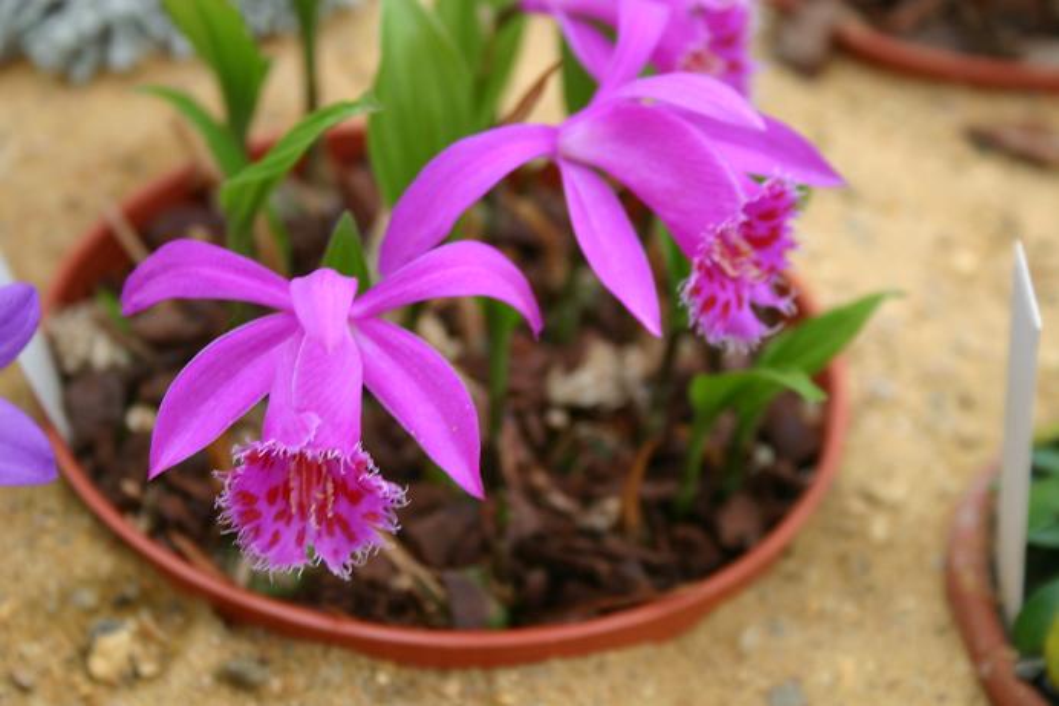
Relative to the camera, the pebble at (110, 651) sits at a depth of 41.8 cm.
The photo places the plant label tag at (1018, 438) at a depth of 40.4 cm.
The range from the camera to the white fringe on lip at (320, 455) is 34.8 cm.
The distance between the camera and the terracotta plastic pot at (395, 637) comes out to 41.3 cm.
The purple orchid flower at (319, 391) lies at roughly 34.6 cm from the camera.
